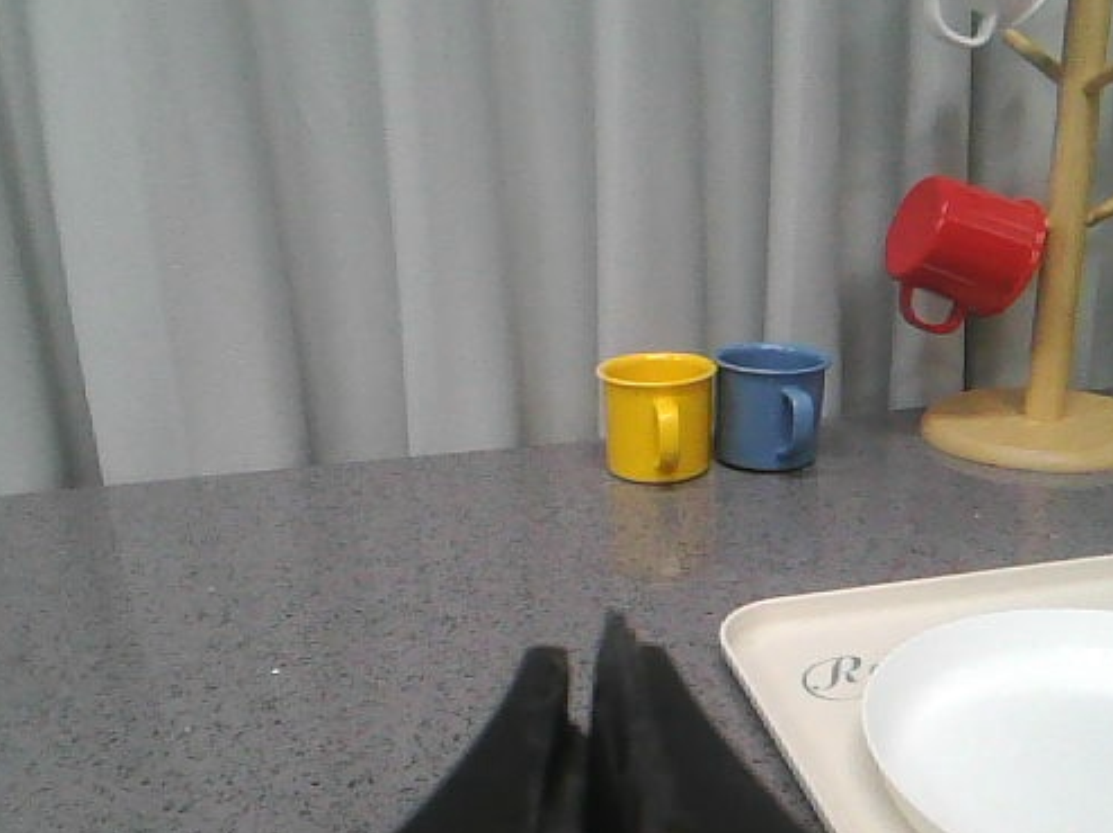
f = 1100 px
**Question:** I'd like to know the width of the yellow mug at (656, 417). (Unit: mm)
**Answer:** 68 mm

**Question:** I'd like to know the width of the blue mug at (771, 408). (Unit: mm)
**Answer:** 67 mm

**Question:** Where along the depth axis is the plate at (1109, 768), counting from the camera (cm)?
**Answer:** 39.3 cm

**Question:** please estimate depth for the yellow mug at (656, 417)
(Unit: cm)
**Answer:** 66.7 cm

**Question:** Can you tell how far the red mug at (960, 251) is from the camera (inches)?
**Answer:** 26.0 in

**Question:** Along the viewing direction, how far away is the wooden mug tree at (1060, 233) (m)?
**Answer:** 0.693 m

